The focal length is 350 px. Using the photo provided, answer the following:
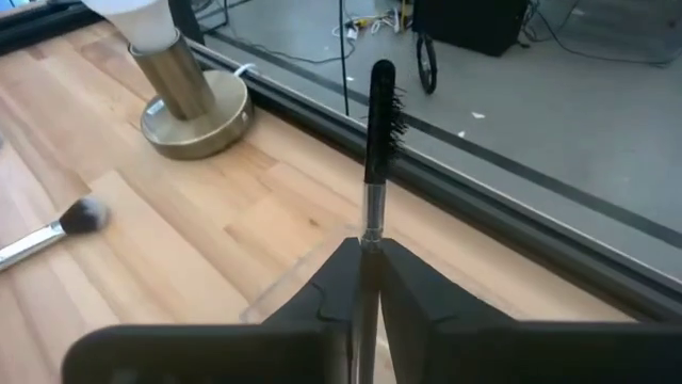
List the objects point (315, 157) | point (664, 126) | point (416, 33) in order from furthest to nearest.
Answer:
point (416, 33)
point (664, 126)
point (315, 157)

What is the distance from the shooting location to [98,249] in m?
0.230

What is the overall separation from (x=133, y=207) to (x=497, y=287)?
0.831 ft

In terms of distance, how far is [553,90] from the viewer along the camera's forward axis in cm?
183.7

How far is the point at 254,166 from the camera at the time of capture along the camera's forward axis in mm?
276

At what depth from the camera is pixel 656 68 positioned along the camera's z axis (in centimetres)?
191.6

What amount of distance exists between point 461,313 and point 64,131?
0.384 metres

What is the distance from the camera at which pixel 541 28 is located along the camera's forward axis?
89.26 inches

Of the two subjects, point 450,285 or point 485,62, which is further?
point 485,62

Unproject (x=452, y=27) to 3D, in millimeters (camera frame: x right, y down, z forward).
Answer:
(694, -1011, 2080)

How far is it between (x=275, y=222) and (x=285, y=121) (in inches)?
4.40

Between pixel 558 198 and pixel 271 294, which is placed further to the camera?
pixel 558 198

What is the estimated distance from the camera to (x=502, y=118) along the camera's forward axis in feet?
5.572

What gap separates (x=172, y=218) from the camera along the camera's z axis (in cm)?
24.5

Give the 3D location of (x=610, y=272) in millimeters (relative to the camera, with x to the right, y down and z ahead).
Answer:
(150, 43, 188)

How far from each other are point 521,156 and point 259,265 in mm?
1581

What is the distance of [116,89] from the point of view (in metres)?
0.362
